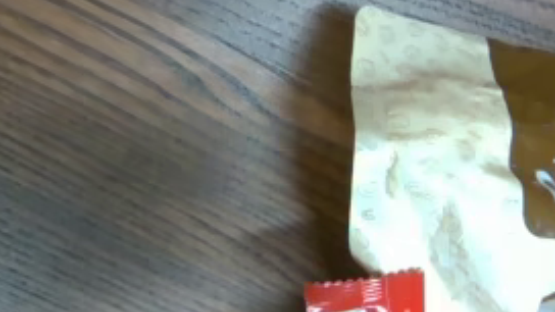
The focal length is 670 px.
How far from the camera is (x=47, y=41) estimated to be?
202mm

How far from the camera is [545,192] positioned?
0.661 feet

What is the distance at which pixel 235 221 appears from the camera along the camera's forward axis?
22.9cm

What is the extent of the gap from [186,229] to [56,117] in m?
0.058

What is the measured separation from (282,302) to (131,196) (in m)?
0.066

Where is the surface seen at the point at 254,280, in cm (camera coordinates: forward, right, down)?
(23.5, -0.9, 4.4)

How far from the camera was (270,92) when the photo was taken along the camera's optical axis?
222 mm

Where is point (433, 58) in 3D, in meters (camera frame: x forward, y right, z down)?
(0.222, 0.048, -0.031)

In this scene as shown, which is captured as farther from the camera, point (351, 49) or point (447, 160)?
point (351, 49)

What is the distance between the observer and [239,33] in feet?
0.706

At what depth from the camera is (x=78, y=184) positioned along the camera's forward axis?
21.4cm

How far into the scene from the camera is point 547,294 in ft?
0.684

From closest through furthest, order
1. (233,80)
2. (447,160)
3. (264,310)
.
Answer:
(447,160) < (233,80) < (264,310)

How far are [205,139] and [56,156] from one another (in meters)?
0.050

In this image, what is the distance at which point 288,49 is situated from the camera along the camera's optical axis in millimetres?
220

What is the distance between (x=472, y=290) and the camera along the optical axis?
8.06 inches

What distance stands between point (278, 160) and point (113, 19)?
72 millimetres

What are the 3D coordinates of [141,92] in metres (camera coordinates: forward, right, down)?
(0.212, -0.044, -0.021)

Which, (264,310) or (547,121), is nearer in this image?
(547,121)

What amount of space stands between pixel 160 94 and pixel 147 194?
0.034 metres

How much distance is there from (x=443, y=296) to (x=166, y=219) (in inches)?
3.52

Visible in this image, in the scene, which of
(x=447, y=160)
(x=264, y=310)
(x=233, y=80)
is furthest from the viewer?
(x=264, y=310)
